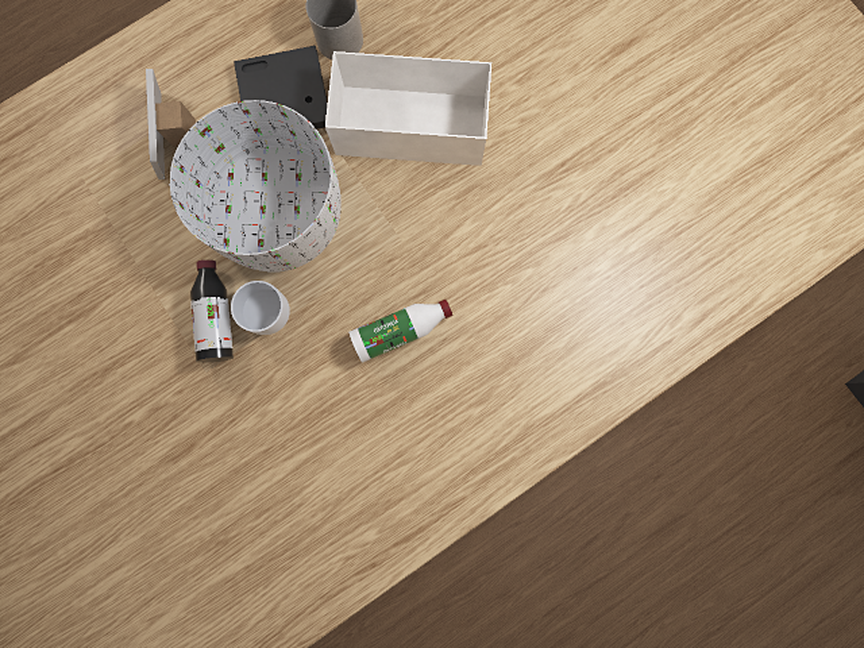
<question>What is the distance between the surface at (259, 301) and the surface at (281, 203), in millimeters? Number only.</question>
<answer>174</answer>
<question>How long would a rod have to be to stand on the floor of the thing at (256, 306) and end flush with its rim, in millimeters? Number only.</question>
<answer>49</answer>
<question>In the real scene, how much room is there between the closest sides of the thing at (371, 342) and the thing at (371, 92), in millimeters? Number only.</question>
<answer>244</answer>
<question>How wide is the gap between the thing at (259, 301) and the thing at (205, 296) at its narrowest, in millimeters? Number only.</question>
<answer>12</answer>
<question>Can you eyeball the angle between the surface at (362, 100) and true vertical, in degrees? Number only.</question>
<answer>90</answer>
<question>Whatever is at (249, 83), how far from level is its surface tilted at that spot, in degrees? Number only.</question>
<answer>0</answer>
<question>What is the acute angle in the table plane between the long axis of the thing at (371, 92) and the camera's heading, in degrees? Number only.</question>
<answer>83</answer>
